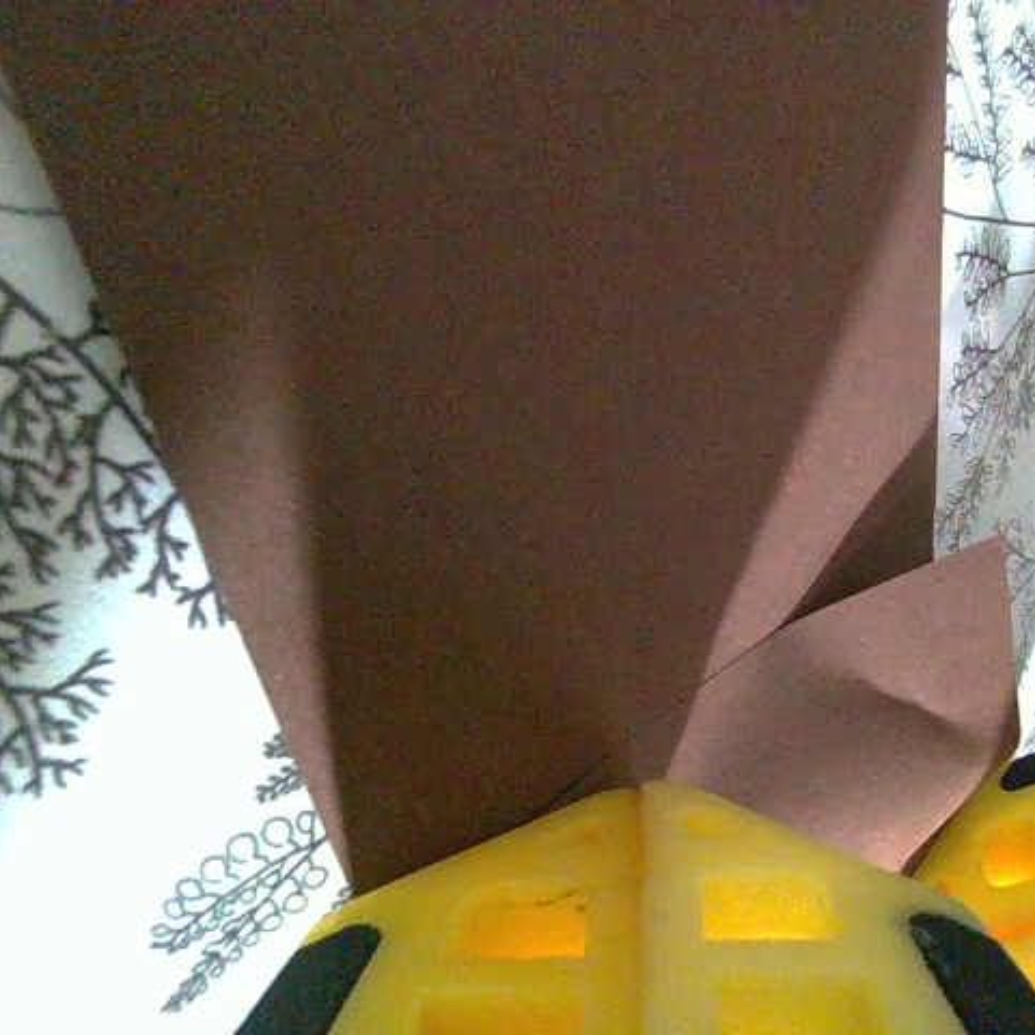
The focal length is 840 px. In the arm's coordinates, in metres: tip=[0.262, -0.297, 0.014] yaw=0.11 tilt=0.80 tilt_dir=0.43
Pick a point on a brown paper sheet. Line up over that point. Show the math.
Brown paper sheet: at (525, 313)
Going straight down, the gripper lands at: (631, 819)
Error right in the picture ≈ -0.013 m
Error up in the picture ≈ 0.056 m
Picture right, in the arm's axes = (cos(yaw), sin(yaw)) = (cos(0.11), sin(0.11)) = (0.994, 0.110)
Picture up, in the arm's axes = (-sin(yaw), cos(yaw)) = (-0.110, 0.994)
Move = error right × picture right + error up × picture up = -0.013 × (0.994, 0.110) + 0.056 × (-0.110, 0.994) = (-0.019, 0.054) m
New position = tip + move = (0.262, -0.297) + (-0.019, 0.054) = (0.243, -0.243) m
Length of the move = √((-0.019)² + 0.054²) = 0.057 m
Lined up before the move (within 0.02 m)? 0.057 ≥ 0.02, so no
